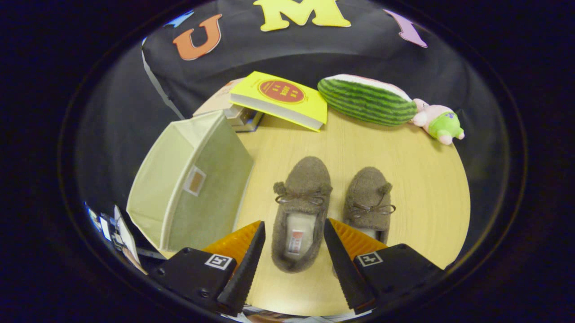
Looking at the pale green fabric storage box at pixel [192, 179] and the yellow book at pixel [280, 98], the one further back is the yellow book.
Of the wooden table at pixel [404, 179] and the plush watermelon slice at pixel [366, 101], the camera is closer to the wooden table.
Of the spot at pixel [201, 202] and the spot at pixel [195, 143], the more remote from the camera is the spot at pixel [195, 143].
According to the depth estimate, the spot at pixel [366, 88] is 27 cm from the camera.
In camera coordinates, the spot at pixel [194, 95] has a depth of 62 cm.
